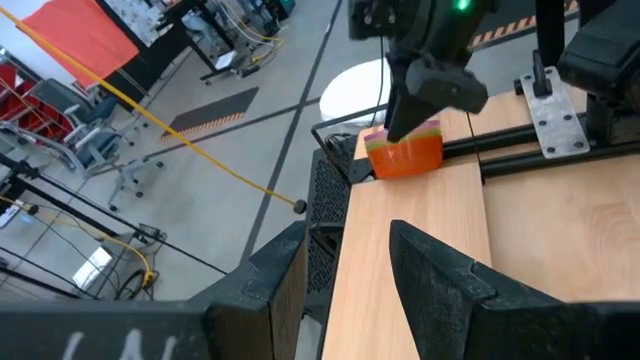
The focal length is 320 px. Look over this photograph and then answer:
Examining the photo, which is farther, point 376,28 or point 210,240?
point 210,240

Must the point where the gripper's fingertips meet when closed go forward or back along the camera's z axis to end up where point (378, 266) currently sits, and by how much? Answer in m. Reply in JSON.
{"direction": "forward", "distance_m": 0.315}

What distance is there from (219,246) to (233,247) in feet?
0.43

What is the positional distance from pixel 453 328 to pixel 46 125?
5.55m

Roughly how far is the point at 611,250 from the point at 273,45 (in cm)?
399.9

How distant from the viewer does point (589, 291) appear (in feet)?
1.12

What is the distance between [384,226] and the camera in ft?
1.50

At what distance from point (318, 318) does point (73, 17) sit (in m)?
5.40

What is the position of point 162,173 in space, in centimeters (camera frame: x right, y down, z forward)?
(-159.6, -9.7, 321.3)

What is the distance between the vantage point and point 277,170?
226.3 centimetres

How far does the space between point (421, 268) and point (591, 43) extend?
40.7 centimetres

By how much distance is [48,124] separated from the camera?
4202 mm

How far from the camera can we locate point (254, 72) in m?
3.68

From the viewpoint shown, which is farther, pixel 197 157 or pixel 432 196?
pixel 197 157

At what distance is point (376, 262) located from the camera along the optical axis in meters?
0.43

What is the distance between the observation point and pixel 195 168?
115.09 inches

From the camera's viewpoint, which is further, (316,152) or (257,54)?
(257,54)

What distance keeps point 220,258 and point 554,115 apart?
1.89 m

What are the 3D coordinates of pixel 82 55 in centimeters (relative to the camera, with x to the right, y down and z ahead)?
(-327.8, -174.4, 436.7)

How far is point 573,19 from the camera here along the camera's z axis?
5.369ft

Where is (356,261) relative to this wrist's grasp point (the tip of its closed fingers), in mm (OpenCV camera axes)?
(37, 89, 337)

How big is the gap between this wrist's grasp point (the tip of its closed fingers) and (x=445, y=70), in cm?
17.6

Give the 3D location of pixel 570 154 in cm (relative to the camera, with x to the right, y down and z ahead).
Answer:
(32.4, -3.8, 41.9)

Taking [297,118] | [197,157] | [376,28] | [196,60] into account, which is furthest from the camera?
[196,60]

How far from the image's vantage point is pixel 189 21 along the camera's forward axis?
3.91 metres

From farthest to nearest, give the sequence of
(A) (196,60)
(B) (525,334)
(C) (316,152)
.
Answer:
(A) (196,60)
(C) (316,152)
(B) (525,334)

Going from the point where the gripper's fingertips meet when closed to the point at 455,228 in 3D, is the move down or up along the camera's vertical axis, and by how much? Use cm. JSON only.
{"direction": "down", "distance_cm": 3.9}
